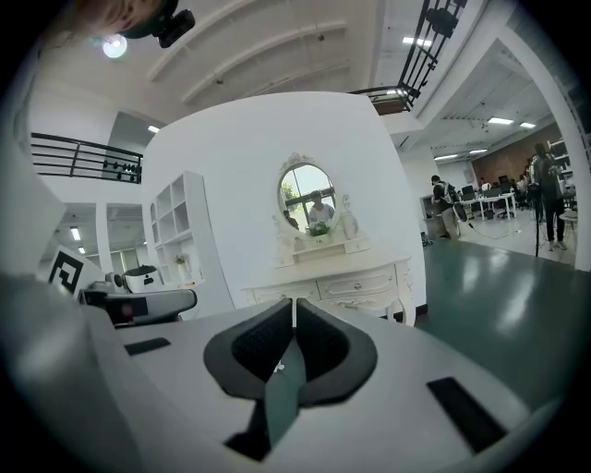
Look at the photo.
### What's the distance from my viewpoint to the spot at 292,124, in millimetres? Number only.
1040

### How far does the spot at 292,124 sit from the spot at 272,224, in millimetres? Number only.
897

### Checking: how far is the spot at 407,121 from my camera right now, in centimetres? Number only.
182.9

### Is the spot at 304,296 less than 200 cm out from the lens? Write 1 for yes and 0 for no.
1

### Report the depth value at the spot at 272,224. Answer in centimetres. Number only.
115.3

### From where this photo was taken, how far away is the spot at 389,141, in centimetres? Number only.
88.5

